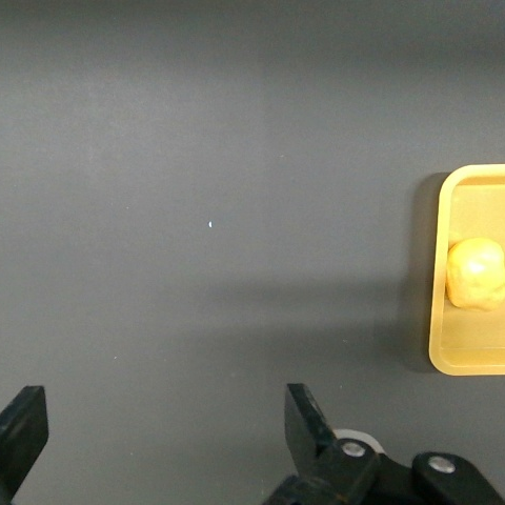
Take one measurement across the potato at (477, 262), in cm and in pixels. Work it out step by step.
Physical size ≈ 8.7 cm
Edge pixels: (477, 237), (477, 309)
Apparent size = 309 − 237 = 72 px
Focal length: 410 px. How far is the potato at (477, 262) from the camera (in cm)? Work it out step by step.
Distance from the camera = focal length × physical size / apparent size = 410 × 8.7 / 72 = 49.5 cm
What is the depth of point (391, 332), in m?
0.541
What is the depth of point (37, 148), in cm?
51.1
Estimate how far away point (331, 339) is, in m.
0.544
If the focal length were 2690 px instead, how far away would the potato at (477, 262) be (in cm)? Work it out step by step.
Distance from the camera = focal length × physical size / apparent size = 2690 × 8.7 / 72 = 325.0 cm
